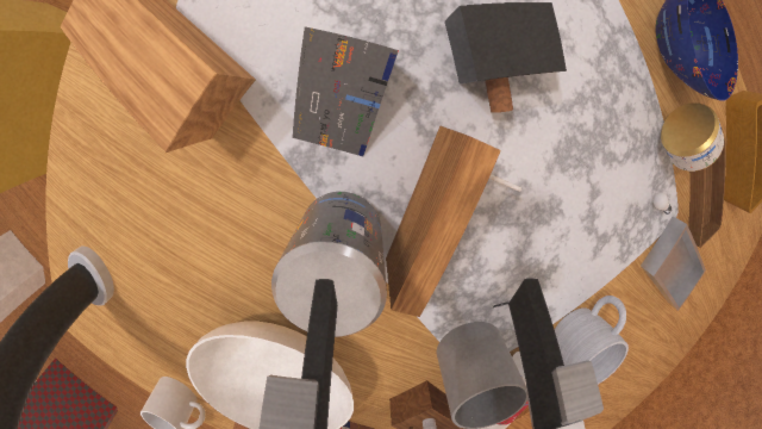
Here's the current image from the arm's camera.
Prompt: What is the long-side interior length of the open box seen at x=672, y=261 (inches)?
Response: About 6.3 in

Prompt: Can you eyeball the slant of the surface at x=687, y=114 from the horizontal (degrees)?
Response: About 90 deg

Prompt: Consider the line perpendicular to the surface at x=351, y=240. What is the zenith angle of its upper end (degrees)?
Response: About 90 deg

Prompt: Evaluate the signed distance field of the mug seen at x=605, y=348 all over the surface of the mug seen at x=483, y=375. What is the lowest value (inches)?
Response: About 3.0 in

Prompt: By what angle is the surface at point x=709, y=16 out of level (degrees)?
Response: About 71 deg

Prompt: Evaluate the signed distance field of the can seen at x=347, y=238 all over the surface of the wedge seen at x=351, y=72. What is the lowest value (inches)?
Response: About 1.3 in

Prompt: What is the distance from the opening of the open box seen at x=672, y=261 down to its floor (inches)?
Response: About 1.0 in

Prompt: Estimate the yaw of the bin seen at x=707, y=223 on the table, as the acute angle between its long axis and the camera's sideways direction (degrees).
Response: About 64 deg

